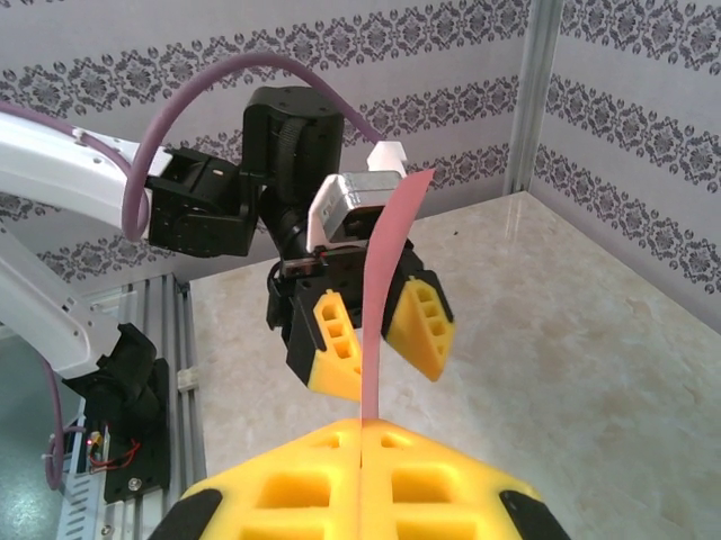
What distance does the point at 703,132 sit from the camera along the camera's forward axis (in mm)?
568

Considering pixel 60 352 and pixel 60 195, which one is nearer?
pixel 60 195

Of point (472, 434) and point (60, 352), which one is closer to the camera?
point (60, 352)

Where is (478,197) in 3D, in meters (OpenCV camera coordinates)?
(0.248, -0.164, 0.938)

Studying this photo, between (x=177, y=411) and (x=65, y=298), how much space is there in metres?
0.215

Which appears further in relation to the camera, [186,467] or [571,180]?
[571,180]

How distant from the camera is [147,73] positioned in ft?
1.995

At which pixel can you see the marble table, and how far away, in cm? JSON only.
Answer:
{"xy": [563, 338], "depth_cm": 63.1}

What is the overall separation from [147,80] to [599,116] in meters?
0.694

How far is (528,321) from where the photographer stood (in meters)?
0.660

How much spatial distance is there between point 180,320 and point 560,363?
57.6 centimetres

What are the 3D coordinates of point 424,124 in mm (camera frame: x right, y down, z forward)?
(114, -272, 799)

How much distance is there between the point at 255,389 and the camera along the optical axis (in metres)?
0.597

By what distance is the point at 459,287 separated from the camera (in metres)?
0.725

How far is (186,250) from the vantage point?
33.7cm

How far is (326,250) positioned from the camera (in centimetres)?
28.5

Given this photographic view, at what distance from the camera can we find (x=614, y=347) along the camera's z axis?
612 millimetres

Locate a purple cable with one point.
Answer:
[216, 70]

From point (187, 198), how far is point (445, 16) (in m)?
0.595
